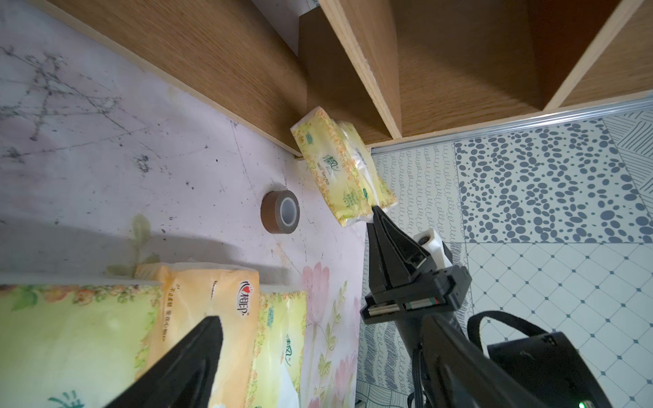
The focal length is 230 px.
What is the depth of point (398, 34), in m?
0.329
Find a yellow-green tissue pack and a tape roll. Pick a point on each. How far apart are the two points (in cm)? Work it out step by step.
Yellow-green tissue pack: at (352, 187), depth ~ 23.8 cm
Tape roll: at (280, 206), depth ~ 30.3 cm
Difference in the image plane ~ 8.9 cm
Depth difference = 30.3 - 23.8 = 6.5 cm
Total distance = sqrt(difference in the image plane**2 + depth difference**2) = sqrt(8.9**2 + 6.5**2) = 11.0 cm
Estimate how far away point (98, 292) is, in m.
0.123
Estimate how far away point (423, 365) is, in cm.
20.9
